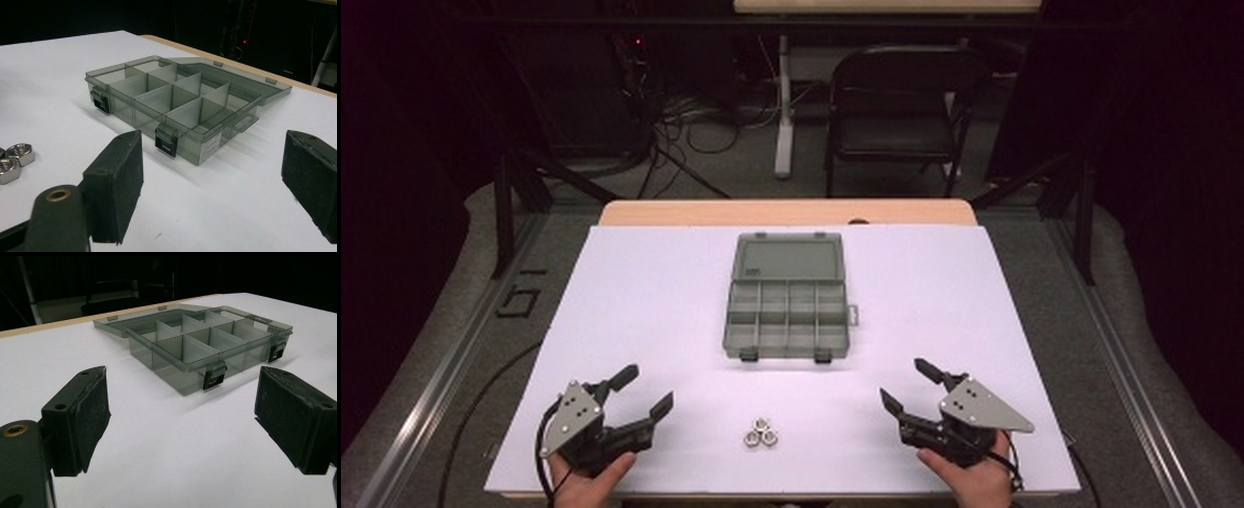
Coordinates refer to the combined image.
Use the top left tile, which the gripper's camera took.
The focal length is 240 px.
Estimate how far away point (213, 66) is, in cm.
48.5
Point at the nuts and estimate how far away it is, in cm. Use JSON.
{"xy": [2, 160], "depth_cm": 21.1}
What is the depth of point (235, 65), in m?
0.577
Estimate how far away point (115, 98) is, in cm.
28.9
